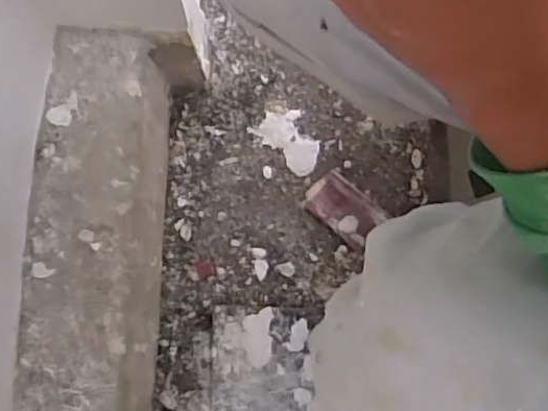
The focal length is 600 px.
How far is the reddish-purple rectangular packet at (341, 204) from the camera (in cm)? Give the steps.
Opposite edges: (313, 183), (371, 230)
Real size ≈ 12.0 cm
Apparent size = √((371 - 313)² + (230 - 183)²) = 75 px
Distance from the camera = focal length · real size / apparent size = 600 · 12.0 / 75 = 96.0 cm
